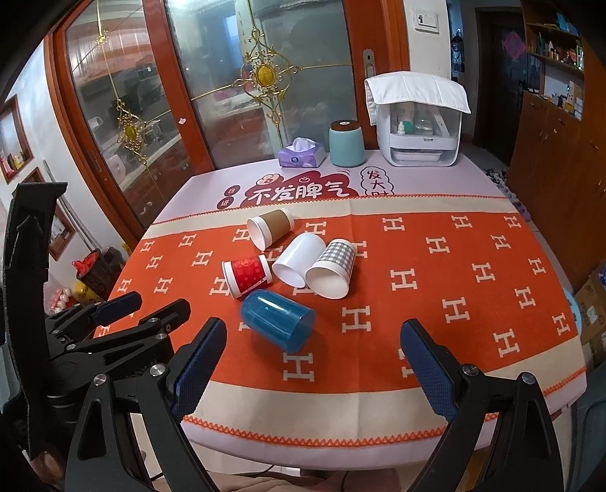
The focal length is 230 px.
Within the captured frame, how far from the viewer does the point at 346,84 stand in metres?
0.638

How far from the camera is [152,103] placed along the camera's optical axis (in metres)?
0.767

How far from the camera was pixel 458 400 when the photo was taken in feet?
0.202

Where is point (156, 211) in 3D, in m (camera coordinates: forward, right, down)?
(1.405, -1.151, -0.363)

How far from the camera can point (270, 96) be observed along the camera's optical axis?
0.667 meters

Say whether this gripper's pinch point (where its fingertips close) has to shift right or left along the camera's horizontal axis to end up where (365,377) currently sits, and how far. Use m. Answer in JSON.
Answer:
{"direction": "right", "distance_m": 0.074}

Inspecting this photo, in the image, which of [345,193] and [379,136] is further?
[379,136]

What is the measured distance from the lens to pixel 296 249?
1.331 feet

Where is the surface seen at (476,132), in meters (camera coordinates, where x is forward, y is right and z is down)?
(2.171, 2.173, -1.704)

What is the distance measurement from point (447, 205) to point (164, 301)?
720 mm

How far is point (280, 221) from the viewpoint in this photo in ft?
1.560

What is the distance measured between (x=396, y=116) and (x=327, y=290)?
0.533m

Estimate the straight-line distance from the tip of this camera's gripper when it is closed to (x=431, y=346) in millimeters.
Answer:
65

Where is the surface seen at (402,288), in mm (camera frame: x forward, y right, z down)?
(385, 157, 48)

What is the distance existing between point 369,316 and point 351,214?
0.862ft

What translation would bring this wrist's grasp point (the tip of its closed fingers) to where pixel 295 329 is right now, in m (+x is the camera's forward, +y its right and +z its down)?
(0.178, -0.025, 0.057)

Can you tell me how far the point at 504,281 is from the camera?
0.346 m

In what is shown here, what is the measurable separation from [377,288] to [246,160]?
30.38 inches

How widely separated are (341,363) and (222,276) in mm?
300

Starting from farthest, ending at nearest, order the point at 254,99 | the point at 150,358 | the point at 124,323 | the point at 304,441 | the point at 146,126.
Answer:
1. the point at 146,126
2. the point at 254,99
3. the point at 124,323
4. the point at 304,441
5. the point at 150,358

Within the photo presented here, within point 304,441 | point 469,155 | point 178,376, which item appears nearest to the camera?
point 178,376

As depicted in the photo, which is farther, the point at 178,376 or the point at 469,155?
the point at 469,155

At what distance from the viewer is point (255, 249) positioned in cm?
50.3

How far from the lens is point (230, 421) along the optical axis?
0.894 ft

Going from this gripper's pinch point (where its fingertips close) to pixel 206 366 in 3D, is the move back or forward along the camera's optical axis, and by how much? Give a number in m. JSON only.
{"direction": "back", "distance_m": 0.041}

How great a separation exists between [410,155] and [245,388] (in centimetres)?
73.7
